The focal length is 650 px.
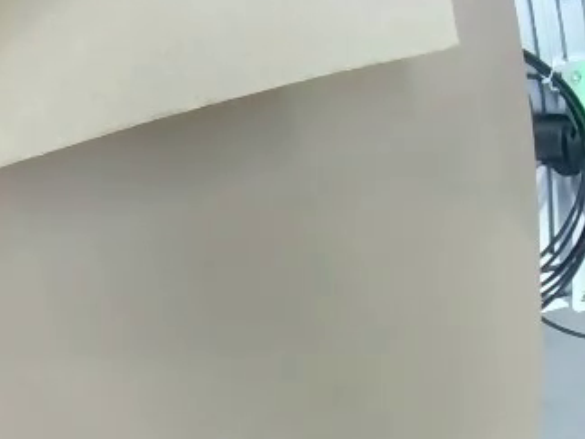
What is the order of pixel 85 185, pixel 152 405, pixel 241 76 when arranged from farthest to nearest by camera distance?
pixel 152 405 > pixel 85 185 > pixel 241 76

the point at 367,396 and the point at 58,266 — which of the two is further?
the point at 367,396

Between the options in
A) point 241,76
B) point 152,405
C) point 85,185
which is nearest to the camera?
point 241,76

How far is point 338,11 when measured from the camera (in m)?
0.244

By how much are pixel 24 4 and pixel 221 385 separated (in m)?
0.279

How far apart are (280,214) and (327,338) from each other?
90 mm

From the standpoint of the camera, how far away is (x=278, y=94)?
1.232ft

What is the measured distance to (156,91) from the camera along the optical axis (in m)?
0.242

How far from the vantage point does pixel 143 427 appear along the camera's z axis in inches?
16.52

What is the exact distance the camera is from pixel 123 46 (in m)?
0.236

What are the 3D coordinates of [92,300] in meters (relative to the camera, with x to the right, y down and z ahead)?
(-0.123, 0.049, 0.390)

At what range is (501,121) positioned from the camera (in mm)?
402

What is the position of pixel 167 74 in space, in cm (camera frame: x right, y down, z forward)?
(-4.6, -5.5, 24.1)

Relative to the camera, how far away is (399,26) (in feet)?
0.817

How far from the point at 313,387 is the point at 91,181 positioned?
0.199 metres

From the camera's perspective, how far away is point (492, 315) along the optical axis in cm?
43.9

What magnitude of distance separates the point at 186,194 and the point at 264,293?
0.262 feet

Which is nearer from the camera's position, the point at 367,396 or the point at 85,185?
the point at 85,185

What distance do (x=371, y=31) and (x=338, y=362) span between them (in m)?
0.247

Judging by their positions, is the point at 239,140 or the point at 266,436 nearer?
the point at 239,140

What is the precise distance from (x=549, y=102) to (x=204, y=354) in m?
0.367

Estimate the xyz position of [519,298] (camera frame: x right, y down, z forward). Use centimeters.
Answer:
(16.0, 5.1, 43.9)

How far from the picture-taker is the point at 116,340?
0.400m
